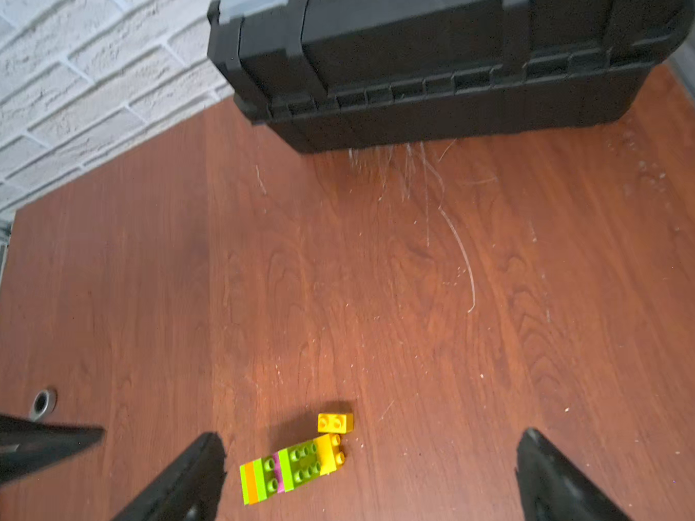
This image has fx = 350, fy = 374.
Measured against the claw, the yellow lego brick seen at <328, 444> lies left.
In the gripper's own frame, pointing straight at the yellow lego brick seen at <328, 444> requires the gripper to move down.
